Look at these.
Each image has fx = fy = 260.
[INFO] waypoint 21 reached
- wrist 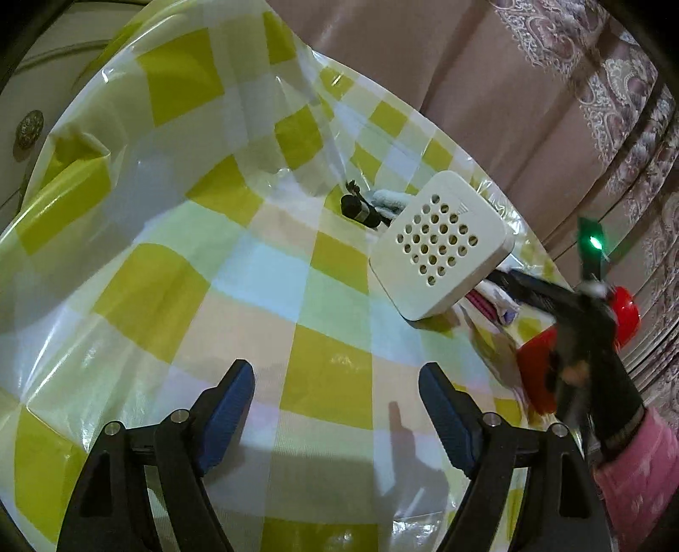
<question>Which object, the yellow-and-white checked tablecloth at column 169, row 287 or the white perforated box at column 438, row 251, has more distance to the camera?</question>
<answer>The white perforated box lies farther out.</answer>
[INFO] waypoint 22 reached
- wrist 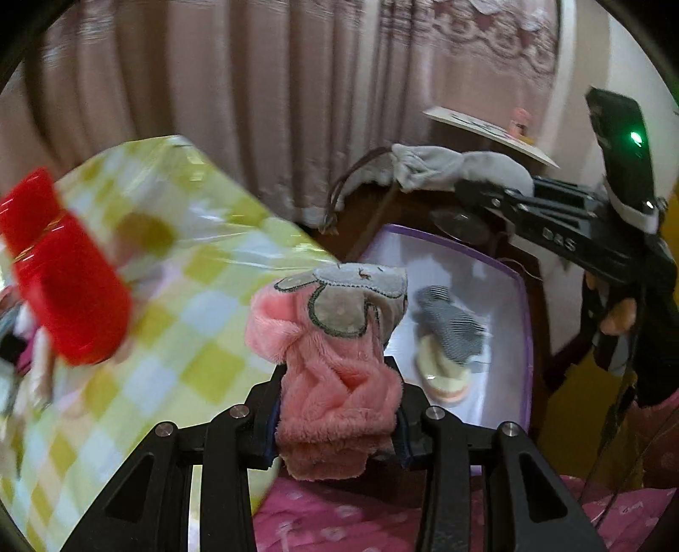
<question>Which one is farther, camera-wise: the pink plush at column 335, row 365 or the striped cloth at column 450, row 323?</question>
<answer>The striped cloth.</answer>
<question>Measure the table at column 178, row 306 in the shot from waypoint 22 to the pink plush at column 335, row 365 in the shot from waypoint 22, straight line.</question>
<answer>Looks like 271mm.</answer>
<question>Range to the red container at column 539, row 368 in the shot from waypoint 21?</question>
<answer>It's roughly 288mm from the lens.</answer>
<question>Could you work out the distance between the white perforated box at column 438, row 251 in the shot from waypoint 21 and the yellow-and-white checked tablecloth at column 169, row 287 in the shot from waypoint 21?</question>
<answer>Around 186mm.</answer>
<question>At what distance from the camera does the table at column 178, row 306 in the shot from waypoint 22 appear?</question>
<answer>Somewhere near 279mm.</answer>
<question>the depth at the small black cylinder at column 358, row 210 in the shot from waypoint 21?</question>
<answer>Depth: 291mm.</answer>
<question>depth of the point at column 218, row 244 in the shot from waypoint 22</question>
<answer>Approximately 336mm.</answer>
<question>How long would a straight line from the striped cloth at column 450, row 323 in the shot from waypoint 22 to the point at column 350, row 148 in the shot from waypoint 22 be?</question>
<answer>Somewhere around 1206mm.</answer>
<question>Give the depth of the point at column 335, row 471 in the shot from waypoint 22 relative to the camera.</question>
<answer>Estimated at 83mm.</answer>
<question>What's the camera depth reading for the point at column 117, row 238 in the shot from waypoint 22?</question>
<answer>Maybe 300mm.</answer>
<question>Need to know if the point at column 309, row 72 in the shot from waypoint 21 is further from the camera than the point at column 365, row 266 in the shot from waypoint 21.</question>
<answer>Yes</answer>
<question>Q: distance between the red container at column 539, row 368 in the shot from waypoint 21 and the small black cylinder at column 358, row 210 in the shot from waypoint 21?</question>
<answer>It's about 343mm.</answer>
